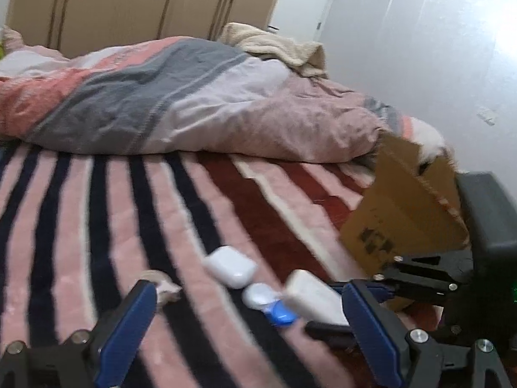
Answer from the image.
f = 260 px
Tell me the width of the small white case at x=233, y=268 in the real world. [cm] Return JSON.
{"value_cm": 5.3}
need distance the small white case at x=233, y=268 to the striped blanket at x=29, y=242
[cm] Return JSON.
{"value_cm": 24.4}
How far from the camera would you say the small white case at x=233, y=268 is (cm)? Return JSON.
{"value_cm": 27.4}
What distance is the striped blanket at x=29, y=242 from the camera at (cm)? Return JSON.
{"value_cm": 22.2}
